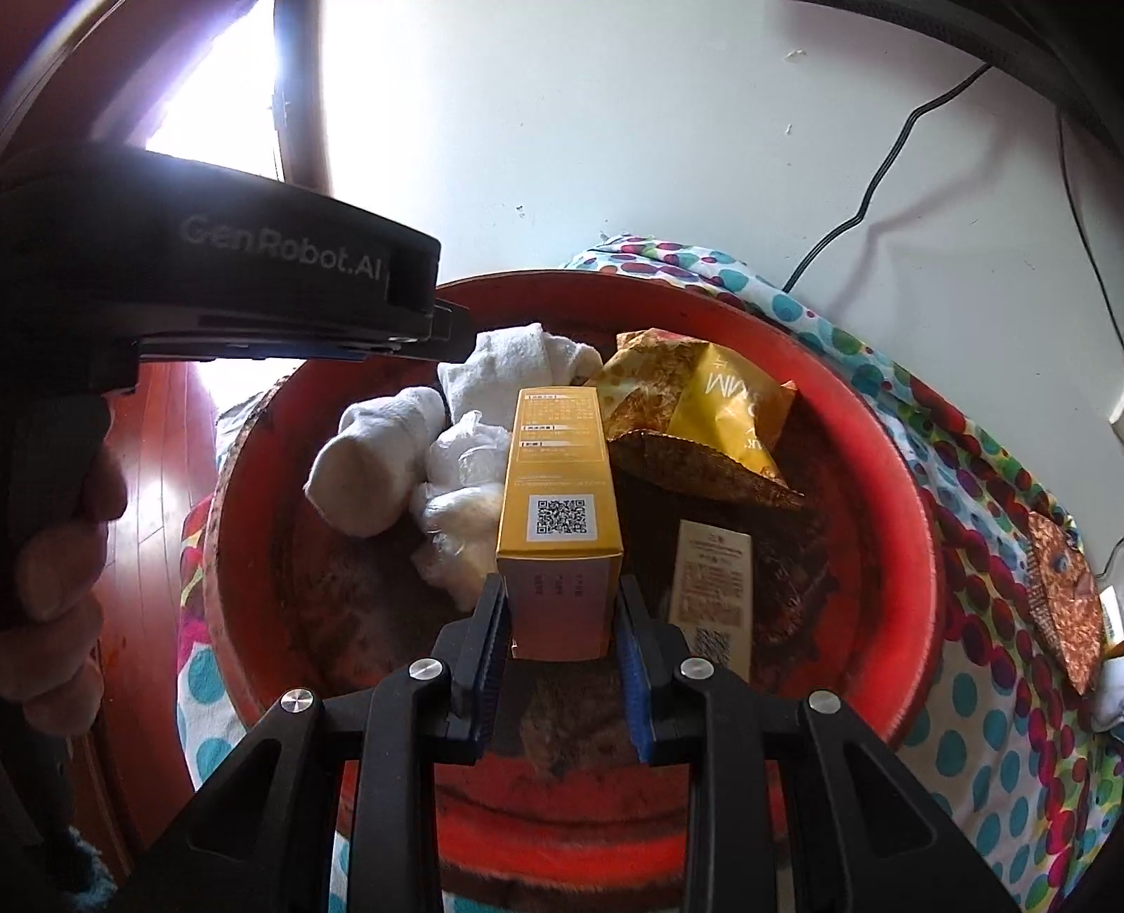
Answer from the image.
Which is nearest the camera out of the snack bag located at column 710, row 406 and the small beige box located at column 710, row 582?
A) the small beige box
B) the snack bag

A)

Ignore everything else; how wide is the yellow box located at column 558, row 493?
A) 4.7 inches
B) 2.3 inches
C) 1.1 inches
D) 0.6 inches

C)

